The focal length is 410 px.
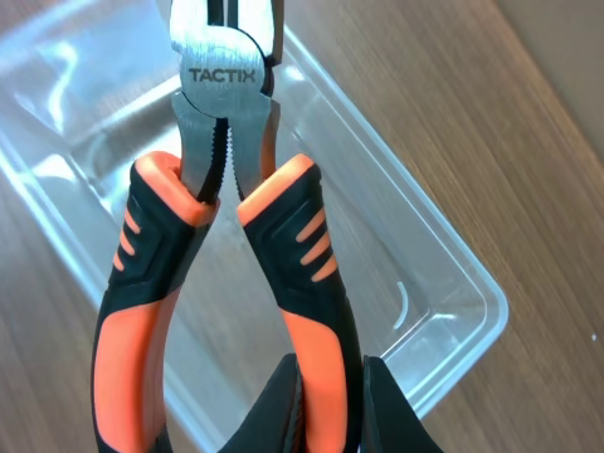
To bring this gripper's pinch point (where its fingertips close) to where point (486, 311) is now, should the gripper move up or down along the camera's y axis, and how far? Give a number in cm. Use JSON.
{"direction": "down", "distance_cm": 3.7}

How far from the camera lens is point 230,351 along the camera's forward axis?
12.40 inches

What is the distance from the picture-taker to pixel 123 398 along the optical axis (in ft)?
0.270

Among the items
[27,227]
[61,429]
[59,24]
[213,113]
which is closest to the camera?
[213,113]

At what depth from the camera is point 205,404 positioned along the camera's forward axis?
307mm

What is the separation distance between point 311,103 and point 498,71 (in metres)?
0.187

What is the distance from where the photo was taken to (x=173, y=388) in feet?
1.010

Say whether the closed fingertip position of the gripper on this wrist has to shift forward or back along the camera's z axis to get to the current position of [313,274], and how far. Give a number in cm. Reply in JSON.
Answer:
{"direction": "back", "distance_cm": 2.1}

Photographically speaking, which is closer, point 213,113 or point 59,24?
point 213,113

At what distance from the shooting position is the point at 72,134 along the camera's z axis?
1.114 feet

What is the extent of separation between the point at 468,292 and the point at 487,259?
1.34 inches

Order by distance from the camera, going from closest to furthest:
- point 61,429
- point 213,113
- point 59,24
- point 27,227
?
point 213,113 < point 61,429 < point 27,227 < point 59,24

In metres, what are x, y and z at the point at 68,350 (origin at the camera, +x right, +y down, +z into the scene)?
(-0.169, 0.090, 0.309)

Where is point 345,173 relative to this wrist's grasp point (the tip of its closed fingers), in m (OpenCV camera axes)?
(0.031, -0.080, 0.253)

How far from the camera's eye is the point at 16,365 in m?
0.305

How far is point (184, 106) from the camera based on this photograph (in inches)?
3.13

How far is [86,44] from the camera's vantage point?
0.355 metres

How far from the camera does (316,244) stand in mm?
73

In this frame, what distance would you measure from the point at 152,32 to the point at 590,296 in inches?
17.66

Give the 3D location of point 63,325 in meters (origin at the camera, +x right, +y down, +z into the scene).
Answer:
(-0.174, 0.073, 0.312)

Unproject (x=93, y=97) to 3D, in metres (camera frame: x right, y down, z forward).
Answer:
(-0.170, -0.106, 0.347)

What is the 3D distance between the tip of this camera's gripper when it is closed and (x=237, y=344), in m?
0.235

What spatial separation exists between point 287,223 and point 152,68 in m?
0.336

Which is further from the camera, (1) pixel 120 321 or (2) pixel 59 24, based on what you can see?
(2) pixel 59 24

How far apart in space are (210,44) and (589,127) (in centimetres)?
41.8

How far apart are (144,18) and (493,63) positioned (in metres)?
0.324

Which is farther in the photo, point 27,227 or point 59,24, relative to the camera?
point 59,24
